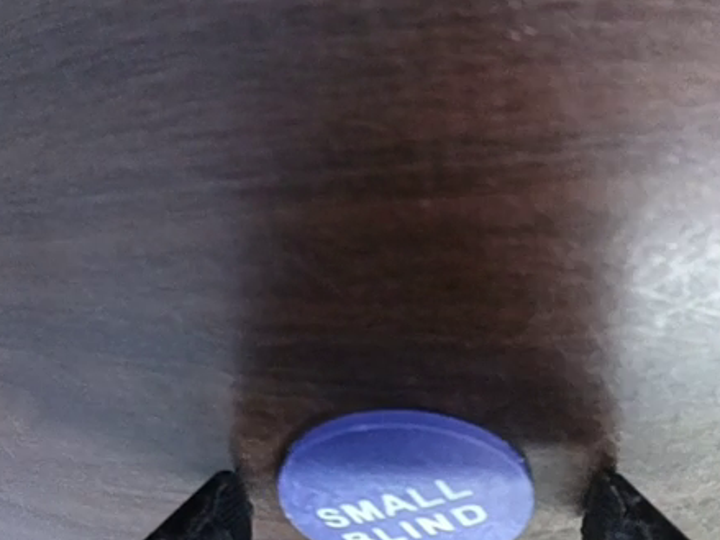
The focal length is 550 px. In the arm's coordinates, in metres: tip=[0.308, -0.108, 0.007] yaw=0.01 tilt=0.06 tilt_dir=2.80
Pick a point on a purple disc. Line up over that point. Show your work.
Purple disc: at (405, 488)
Where the gripper would land: (417, 505)
Gap right in the image ≈ -0.002 m
Gap up in the image ≈ 0.007 m
Image right, in the arm's axes = (cos(yaw), sin(yaw)) = (cos(0.01), sin(0.01)) = (1.000, 0.010)
Image up, in the arm's axes = (-sin(yaw), cos(yaw)) = (-0.010, 1.000)
Move = gap right * image right + gap up * image up = -0.002 * (1.000, 0.010) + 0.007 * (-0.010, 1.000) = (-0.002, 0.007) m
New position = tip + move = (0.308, -0.108) + (-0.002, 0.007) = (0.306, -0.101) m
Distance to move = sqrt((-0.002)^2 + 0.007^2) = 0.007 m
Lined up to begin with (within 0.02 m)? 0.007 < 0.02, so yes
